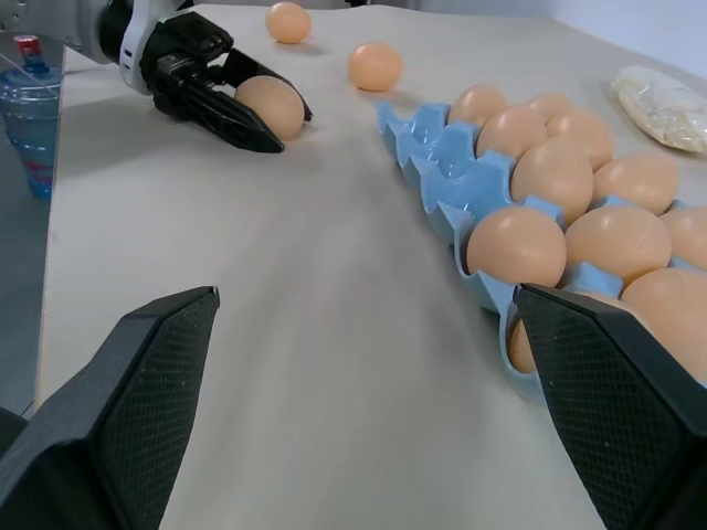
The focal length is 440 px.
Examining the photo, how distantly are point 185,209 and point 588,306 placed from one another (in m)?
0.215

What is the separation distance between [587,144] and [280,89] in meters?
0.203

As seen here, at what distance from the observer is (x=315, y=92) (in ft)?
1.305

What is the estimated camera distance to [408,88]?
0.435m

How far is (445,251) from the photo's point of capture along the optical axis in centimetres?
23.9

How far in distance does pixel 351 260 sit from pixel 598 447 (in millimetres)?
159

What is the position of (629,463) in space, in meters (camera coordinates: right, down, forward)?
(0.043, 0.031, 0.065)

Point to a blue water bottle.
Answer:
[28, 109]

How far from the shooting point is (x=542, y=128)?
271 mm

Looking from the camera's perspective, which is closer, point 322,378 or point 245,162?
point 322,378

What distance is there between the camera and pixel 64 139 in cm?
28.4

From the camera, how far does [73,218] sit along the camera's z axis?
22.6cm

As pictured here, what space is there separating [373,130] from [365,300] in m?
0.190

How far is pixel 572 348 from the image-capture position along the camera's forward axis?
81 millimetres

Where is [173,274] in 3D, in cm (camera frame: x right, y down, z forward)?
(-8.1, 0.6, 20.3)

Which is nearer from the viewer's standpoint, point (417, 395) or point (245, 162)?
point (417, 395)

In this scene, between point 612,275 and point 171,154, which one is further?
point 171,154

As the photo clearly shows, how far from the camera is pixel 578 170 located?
0.764 ft
